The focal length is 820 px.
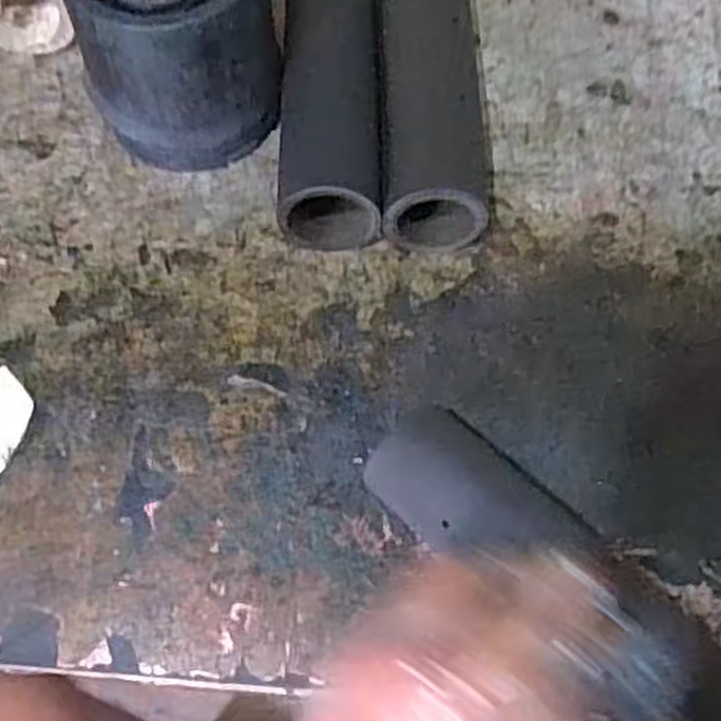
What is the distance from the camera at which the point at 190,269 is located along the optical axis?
44.8 centimetres

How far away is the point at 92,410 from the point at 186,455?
0.054 meters

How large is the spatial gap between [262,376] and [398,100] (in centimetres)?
16.6

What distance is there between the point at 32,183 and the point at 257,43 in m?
0.152

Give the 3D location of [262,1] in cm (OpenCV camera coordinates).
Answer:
(-5.0, -18.0, 42.4)

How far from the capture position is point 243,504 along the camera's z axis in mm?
394

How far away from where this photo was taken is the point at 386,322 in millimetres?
438

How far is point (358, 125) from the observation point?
0.447 m

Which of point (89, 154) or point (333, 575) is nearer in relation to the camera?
point (333, 575)

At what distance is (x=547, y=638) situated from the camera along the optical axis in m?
0.253

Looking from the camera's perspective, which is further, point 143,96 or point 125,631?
point 143,96

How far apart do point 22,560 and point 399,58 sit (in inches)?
12.78

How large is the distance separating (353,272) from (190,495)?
0.489 feet

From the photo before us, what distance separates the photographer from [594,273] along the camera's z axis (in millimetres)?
451

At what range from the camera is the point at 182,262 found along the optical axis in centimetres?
44.9

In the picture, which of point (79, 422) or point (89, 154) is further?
point (89, 154)

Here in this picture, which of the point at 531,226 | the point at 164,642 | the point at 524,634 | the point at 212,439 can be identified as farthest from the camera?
the point at 531,226

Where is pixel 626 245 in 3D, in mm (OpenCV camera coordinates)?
(146, -63, 459)

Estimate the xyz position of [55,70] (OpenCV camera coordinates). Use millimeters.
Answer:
(-186, -176, 506)

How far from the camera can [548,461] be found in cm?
40.7

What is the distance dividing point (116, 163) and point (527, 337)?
254mm

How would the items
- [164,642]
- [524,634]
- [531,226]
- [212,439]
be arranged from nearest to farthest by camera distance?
[524,634] → [164,642] → [212,439] → [531,226]

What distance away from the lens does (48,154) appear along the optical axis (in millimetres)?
479
